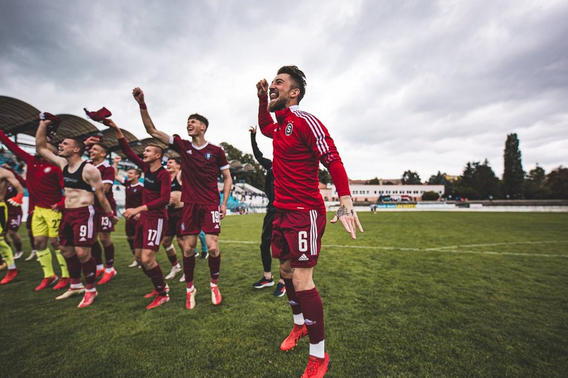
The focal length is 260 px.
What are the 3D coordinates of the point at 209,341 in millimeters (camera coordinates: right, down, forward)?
(-733, 1518, 2536)

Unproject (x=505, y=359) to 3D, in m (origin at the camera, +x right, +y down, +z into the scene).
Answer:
(1.91, 1.48, 2.16)

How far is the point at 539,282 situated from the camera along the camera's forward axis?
169 inches

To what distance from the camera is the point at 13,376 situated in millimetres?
2053

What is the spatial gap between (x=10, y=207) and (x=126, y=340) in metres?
7.68

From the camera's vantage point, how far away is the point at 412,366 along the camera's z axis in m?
2.09

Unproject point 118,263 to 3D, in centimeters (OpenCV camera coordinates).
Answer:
(-401, 183, 635)

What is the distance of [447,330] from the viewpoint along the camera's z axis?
270 cm

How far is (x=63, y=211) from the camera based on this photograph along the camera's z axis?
421cm

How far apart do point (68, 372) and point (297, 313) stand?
1.98 m

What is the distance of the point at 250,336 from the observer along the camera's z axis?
2648mm

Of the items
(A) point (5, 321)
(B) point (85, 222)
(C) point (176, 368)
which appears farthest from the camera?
(B) point (85, 222)

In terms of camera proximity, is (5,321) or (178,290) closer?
(5,321)

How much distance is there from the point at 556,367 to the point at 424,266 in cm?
348

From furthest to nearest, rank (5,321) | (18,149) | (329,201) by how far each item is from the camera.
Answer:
(329,201)
(18,149)
(5,321)

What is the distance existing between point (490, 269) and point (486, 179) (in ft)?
266

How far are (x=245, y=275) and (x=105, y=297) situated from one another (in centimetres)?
223

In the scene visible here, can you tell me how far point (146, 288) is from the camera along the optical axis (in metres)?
4.37

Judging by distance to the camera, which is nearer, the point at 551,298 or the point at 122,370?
the point at 122,370

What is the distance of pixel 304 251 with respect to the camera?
2.15m

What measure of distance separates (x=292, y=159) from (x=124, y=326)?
2672mm

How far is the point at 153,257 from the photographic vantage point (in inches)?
147

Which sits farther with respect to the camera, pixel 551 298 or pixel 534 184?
pixel 534 184
